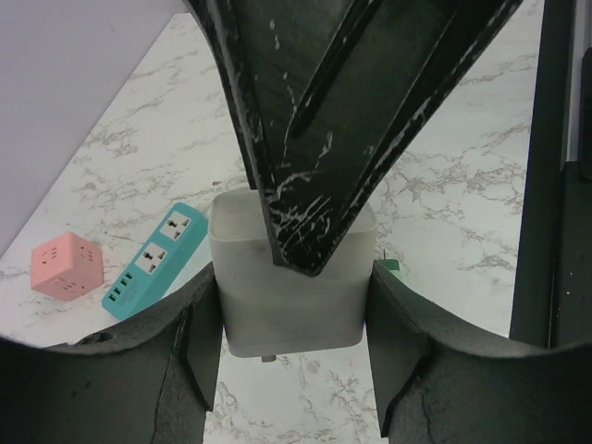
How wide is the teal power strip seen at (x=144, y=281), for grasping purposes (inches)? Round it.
2 in.

